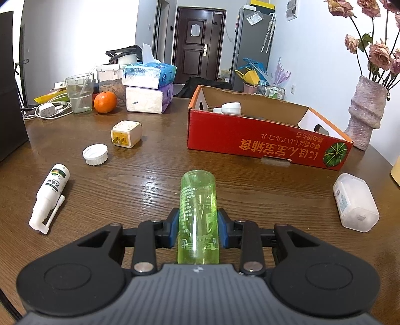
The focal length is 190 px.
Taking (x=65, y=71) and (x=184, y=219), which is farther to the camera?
(x=65, y=71)

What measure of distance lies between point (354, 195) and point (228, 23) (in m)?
4.782

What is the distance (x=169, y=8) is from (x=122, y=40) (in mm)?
1919

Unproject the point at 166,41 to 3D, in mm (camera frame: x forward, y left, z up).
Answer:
(3406, 725, 2766)

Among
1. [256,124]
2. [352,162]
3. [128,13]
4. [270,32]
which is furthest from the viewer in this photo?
[270,32]

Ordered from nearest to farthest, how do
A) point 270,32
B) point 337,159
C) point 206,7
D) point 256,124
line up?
1. point 256,124
2. point 337,159
3. point 270,32
4. point 206,7

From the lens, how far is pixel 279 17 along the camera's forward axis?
1857 mm

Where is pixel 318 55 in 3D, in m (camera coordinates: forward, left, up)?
(1.083, -0.969, 0.902)

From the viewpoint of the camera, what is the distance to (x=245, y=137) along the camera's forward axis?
29.4 centimetres

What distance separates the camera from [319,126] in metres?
0.400

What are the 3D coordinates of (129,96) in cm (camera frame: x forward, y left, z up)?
(42.2, 17.5, 17.7)

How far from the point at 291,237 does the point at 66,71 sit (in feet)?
11.903

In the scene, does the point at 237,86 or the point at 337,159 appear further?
the point at 237,86

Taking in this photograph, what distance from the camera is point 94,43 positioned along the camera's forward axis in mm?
2057

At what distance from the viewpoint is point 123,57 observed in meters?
0.432

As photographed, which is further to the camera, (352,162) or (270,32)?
(270,32)

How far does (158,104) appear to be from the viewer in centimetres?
43.4

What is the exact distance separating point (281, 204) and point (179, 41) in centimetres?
482.0

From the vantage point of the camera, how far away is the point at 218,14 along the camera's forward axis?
3.351 m

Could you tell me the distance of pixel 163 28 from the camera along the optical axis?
10.122 ft

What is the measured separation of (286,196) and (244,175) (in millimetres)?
68

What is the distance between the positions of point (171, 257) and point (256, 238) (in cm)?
10.2

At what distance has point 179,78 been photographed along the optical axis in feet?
14.374
